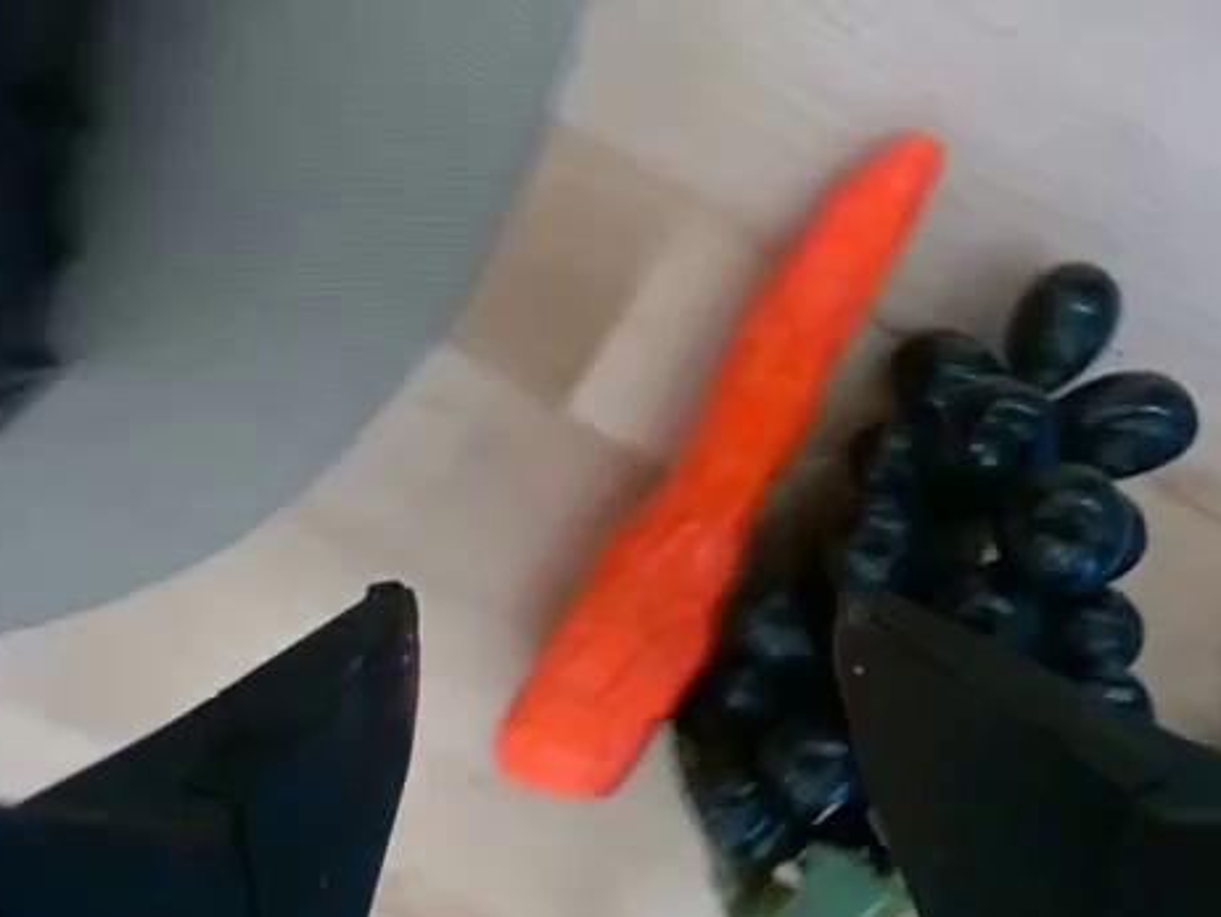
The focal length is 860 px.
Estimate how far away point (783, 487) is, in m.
0.18
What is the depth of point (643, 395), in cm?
17.5
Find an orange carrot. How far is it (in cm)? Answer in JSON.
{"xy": [625, 656], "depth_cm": 17.1}
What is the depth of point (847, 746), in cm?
14.8
